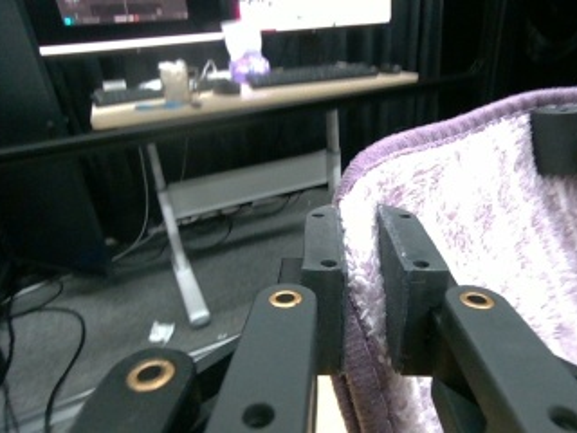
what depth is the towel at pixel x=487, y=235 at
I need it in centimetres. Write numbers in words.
Thirteen centimetres

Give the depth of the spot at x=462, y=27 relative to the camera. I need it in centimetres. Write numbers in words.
One hundred twenty-seven centimetres

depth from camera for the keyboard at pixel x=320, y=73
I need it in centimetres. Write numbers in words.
One hundred thirty-seven centimetres

